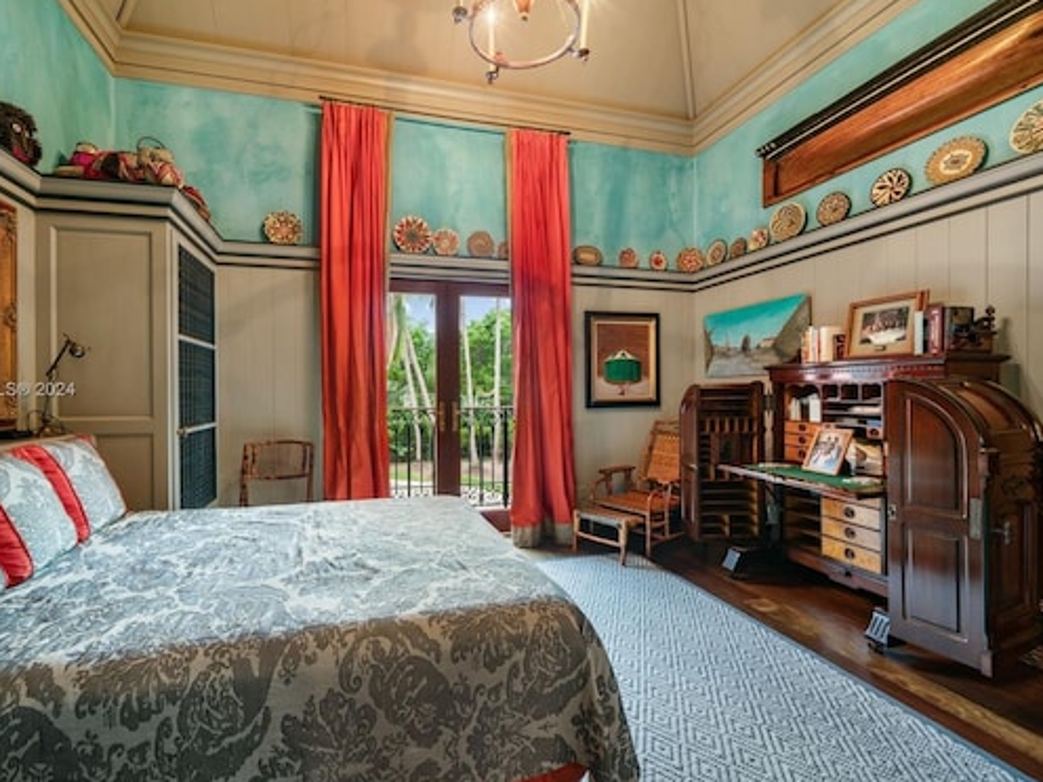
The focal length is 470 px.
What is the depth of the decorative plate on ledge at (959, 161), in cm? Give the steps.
Opposite edges: (924, 171), (987, 147)
True size ≈ 38.0 cm
Size in pixels = √((987 - 924)² + (171 - 147)²) = 67 px
Depth = focal length × true size / size in pixels = 470 × 38.0 / 67 = 266.6 cm
